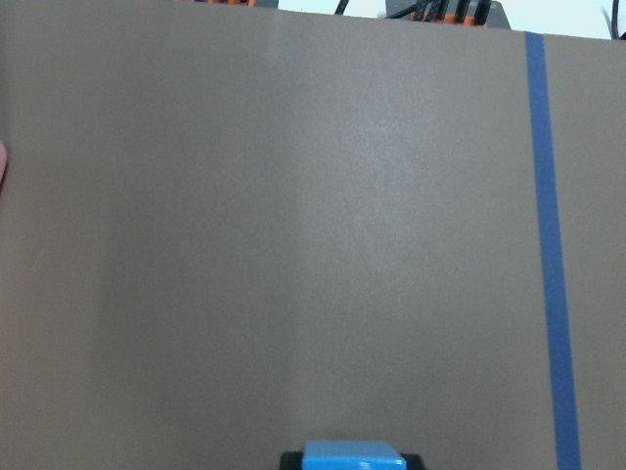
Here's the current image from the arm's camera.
Query: Measure the spot at pixel 117,377 to the spot at pixel 250,104, straight line.
Options: 23.6 cm | 41.3 cm | 13.5 cm | 72.4 cm
Result: 13.5 cm
Query: Which has more distance from the camera: the spot at pixel 117,377 or the spot at pixel 464,125?
Options: the spot at pixel 464,125 | the spot at pixel 117,377
Result: the spot at pixel 464,125
Query: The spot at pixel 64,231 is how far from the camera?
Options: 27.3 cm | 38.3 cm | 53.7 cm | 19.5 cm
Result: 19.5 cm
